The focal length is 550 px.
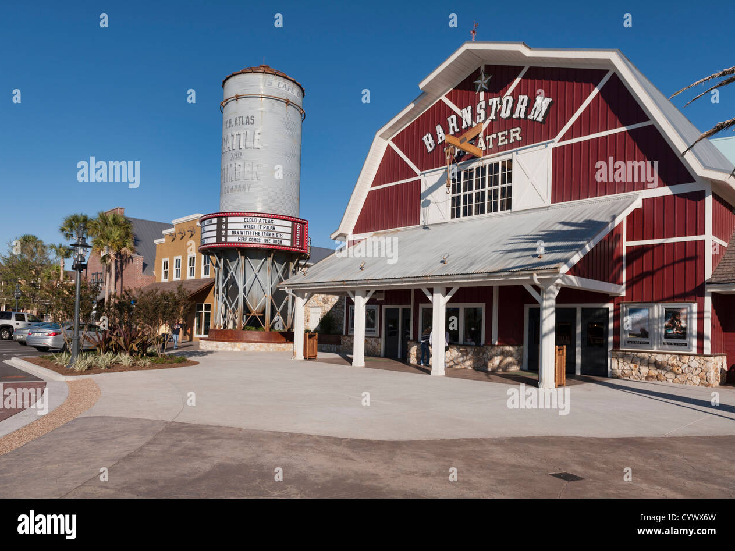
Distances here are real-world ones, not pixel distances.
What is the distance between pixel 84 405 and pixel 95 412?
0.93m

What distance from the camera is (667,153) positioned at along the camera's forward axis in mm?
16233

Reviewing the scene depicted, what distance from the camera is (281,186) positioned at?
96.2 ft

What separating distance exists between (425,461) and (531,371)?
13033 mm

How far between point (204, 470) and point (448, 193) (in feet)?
59.1

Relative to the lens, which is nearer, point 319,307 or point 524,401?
point 524,401

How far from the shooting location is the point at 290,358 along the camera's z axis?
75.2 ft

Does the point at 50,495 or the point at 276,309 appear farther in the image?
the point at 276,309

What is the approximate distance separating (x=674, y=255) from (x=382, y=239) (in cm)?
1162

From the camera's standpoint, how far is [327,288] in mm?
20623

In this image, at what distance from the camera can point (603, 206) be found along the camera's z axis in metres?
17.1

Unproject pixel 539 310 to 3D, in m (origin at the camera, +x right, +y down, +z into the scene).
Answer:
(5.91, 1.20, 18.87)

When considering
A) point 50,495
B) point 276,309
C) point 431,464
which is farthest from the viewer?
point 276,309

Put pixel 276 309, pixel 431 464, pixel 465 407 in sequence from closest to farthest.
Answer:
pixel 431 464 < pixel 465 407 < pixel 276 309

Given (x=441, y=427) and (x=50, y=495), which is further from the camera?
(x=441, y=427)

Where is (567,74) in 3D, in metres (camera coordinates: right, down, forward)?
(6.83, -6.89, 18.78)

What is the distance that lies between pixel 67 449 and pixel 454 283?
444 inches

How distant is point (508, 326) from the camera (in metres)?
19.2

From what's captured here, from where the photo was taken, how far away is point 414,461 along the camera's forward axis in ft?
21.1

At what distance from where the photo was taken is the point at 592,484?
568 centimetres

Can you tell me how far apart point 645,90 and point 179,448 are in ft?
53.8

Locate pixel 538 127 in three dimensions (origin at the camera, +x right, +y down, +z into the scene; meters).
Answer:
(6.07, -5.24, 19.45)

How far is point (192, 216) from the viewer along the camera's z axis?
36.1m
